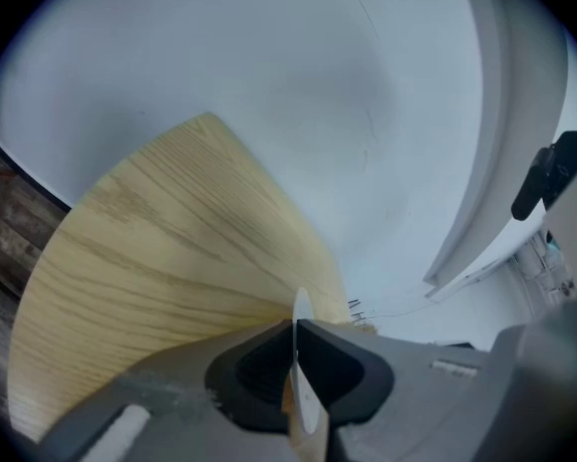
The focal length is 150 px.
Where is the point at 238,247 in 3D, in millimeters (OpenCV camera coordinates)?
(-54, 18, 159)

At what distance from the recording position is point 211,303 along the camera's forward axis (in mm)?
103

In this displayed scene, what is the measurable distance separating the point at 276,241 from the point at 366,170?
0.28 metres

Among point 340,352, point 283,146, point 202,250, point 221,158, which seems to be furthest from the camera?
point 283,146

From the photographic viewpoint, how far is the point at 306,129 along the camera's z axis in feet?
0.86

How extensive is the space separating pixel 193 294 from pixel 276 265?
12.6 cm

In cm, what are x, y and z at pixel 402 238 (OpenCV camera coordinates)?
(50.0, 2.7, 57.2)

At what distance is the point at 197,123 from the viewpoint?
0.17m

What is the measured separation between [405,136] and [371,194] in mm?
174

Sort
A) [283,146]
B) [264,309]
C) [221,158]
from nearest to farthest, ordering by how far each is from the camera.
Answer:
[264,309], [221,158], [283,146]

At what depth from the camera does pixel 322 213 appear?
0.44 meters

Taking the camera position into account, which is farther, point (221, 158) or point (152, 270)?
point (221, 158)

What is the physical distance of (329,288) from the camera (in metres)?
0.37

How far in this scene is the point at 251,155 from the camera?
0.939 ft

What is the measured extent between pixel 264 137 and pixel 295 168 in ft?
0.31

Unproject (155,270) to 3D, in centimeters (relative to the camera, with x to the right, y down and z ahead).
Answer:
(-8.6, 2.4, 7.7)

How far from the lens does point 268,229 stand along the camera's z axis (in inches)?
9.00

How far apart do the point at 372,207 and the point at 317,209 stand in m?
0.18

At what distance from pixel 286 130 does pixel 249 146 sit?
3.10 inches

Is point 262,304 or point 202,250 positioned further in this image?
point 262,304

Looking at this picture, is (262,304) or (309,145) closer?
(262,304)

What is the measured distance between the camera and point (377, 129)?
0.26 meters

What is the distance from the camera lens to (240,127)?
248 millimetres
